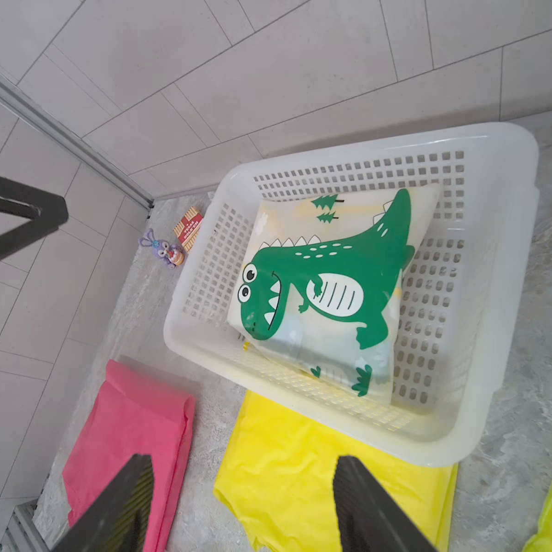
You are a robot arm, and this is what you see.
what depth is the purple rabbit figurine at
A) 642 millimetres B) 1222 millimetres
A) 642 millimetres
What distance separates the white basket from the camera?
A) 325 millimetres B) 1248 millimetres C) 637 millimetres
A) 325 millimetres
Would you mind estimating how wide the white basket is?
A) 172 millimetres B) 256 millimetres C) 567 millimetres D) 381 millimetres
D) 381 millimetres
